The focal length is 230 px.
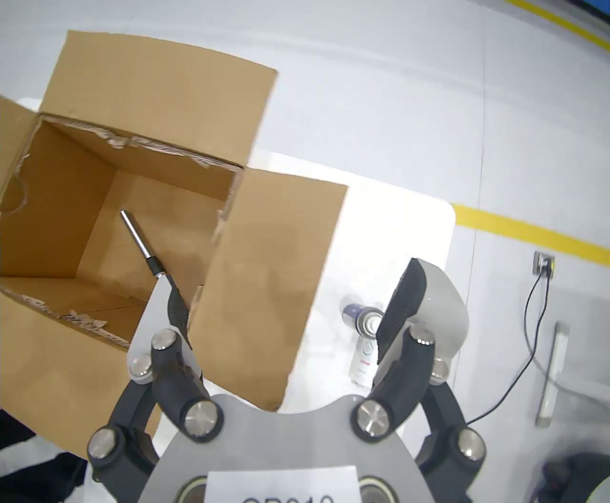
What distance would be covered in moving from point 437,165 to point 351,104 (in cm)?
53.4

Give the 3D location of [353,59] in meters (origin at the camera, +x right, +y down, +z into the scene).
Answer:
(0.311, -1.082, 1.170)

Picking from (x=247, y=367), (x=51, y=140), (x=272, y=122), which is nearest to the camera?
(x=247, y=367)

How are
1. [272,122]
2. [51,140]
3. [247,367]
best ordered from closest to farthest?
[247,367] < [51,140] < [272,122]

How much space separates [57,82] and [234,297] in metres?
0.359

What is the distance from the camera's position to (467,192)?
1.102 m

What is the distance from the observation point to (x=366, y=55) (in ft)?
3.855

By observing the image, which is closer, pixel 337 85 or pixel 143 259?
pixel 143 259

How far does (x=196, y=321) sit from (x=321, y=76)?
139.2 cm

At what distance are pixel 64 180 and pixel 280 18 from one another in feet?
4.984

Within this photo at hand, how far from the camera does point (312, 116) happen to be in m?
1.119

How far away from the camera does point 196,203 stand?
0.416m

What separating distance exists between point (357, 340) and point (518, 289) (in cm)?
110.8

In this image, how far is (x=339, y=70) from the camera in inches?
45.71

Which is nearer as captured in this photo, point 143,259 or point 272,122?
point 143,259

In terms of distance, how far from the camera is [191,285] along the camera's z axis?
402 mm

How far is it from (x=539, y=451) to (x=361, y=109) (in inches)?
70.30

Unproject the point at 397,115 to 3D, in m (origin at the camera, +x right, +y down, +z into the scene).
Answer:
(0.525, -0.747, 1.146)

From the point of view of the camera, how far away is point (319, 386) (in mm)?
393

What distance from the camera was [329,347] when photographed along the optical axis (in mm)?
401

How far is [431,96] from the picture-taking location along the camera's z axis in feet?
3.817

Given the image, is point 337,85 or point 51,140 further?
point 337,85

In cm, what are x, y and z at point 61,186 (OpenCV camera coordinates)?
(-36.4, -11.6, 34.0)
